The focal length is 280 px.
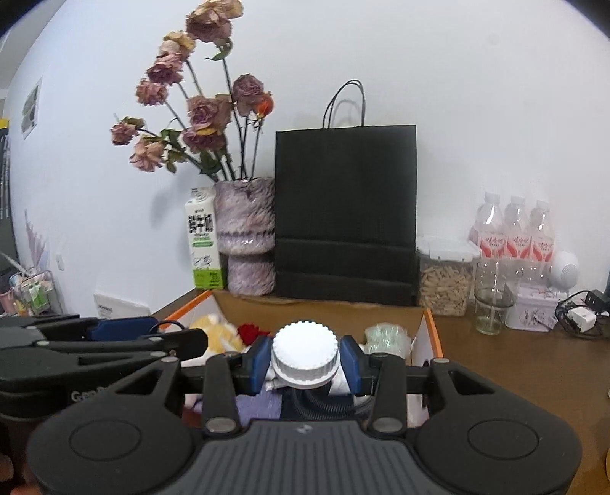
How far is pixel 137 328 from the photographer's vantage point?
0.199 meters

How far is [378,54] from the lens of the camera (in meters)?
0.435

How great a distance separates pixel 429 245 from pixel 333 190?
0.193 meters

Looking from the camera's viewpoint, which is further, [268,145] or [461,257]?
[268,145]

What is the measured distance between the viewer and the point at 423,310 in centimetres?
35.2

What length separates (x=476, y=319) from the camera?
1.386ft

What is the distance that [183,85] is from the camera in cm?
57.8

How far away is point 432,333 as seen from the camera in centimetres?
29.6

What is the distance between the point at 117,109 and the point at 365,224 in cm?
91.2

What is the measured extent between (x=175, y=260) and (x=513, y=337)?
856mm

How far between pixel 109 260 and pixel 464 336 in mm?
1147

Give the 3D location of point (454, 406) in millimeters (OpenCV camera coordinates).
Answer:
(37, 32, 57)

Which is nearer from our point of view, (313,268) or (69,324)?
(69,324)

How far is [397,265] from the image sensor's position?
0.460m

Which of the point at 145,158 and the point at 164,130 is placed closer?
the point at 145,158

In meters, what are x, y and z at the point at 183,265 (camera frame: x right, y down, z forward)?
(-0.356, -0.029, 0.774)

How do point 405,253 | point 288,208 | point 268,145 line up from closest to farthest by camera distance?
point 405,253 → point 288,208 → point 268,145

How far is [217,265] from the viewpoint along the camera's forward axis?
0.616 m

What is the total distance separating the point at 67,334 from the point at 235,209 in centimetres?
40.7

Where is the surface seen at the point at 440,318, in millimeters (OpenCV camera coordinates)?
(242, 77, 463)

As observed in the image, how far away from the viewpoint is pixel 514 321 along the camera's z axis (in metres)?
0.397

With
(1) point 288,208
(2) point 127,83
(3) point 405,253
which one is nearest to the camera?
(3) point 405,253

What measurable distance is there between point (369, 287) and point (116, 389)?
18.08 inches
